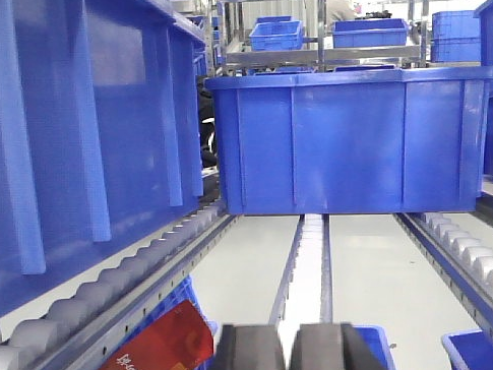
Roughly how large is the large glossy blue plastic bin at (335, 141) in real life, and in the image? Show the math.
Physical span: about 32.7 cm
Edge pixels: (218, 145), (482, 138)
Span in pixels = sqrt((482 - 218)^2 + (145 - 138)^2) = 264 px
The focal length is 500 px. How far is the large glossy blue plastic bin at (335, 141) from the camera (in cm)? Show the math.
Depth = focal length * physical span / span in pixels = 500 * 32.7 / 264 = 61.9 cm
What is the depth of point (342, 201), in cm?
64.0
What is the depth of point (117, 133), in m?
0.390
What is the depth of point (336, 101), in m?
0.612
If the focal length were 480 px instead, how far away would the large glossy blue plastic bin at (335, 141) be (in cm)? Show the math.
Depth = focal length * physical span / span in pixels = 480 * 32.7 / 264 = 59.5 cm
